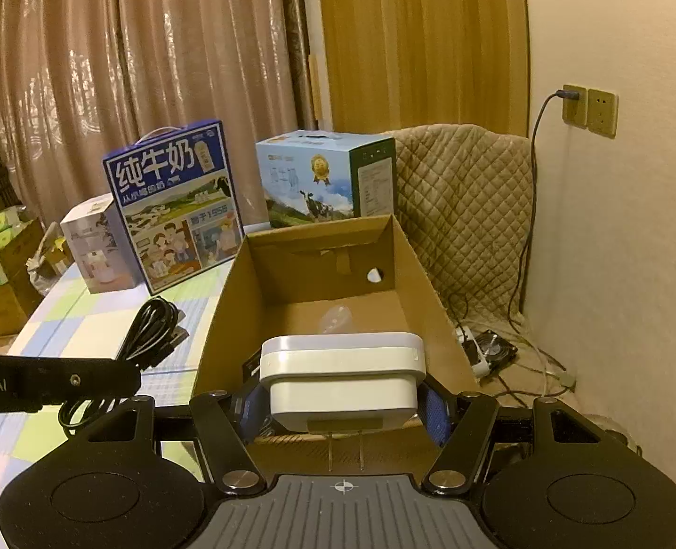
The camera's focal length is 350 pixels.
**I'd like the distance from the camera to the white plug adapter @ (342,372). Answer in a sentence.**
The depth of the white plug adapter @ (342,372) is 111 mm.

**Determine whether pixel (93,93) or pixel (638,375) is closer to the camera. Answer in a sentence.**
Of pixel (93,93) and pixel (638,375), the camera is closer to pixel (638,375).

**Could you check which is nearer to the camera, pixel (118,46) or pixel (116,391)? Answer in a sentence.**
Of pixel (118,46) and pixel (116,391), the one in front from the camera's view is pixel (116,391).

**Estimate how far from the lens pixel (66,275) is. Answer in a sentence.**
The picture puts pixel (66,275) at a depth of 746 mm.

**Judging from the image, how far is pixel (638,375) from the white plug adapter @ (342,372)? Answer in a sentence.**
The estimated distance from the white plug adapter @ (342,372) to pixel (638,375) is 713 mm.

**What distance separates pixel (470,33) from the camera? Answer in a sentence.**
From where the picture was taken, pixel (470,33) is about 639 mm away.

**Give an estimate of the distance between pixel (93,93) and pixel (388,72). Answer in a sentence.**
In the real scene, pixel (93,93) and pixel (388,72) are separated by 1477 mm, point to point.

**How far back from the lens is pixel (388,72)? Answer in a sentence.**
The camera sees pixel (388,72) at a depth of 685 mm.

